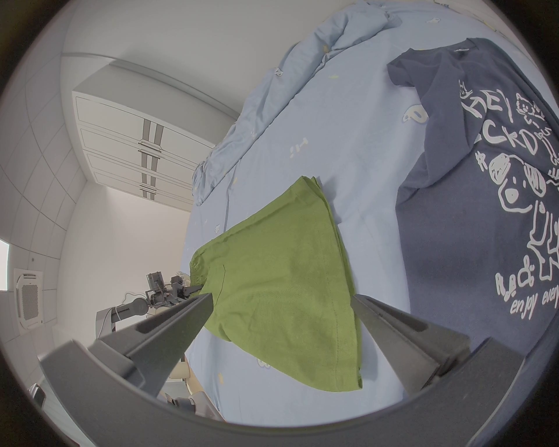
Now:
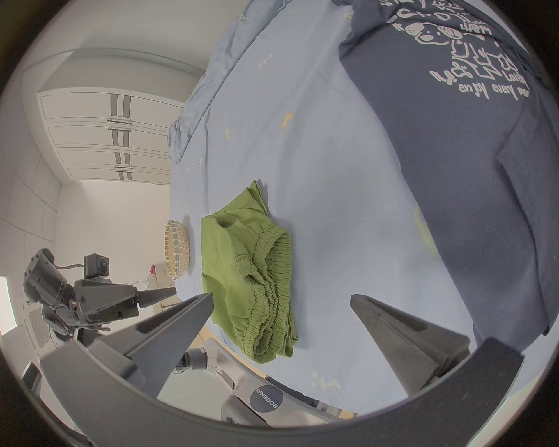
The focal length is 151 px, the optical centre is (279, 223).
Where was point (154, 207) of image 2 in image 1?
[170, 229]
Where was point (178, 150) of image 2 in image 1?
[201, 195]
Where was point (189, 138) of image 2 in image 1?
[212, 189]
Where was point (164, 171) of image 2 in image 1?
[187, 200]
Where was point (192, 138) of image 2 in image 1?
[214, 191]
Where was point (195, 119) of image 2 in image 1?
[220, 173]
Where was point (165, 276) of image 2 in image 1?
hidden
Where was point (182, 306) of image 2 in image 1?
on the gripper
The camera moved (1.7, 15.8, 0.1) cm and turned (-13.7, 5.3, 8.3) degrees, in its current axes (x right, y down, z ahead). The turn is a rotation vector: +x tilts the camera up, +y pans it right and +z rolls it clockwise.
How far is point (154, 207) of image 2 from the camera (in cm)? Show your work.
In image 1: (170, 229)
Lens distortion: too large to triangulate
Depth ≈ 215.9 cm
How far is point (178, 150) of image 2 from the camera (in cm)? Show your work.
In image 1: (201, 195)
Lens distortion: too large to triangulate
Depth ≈ 77.3 cm
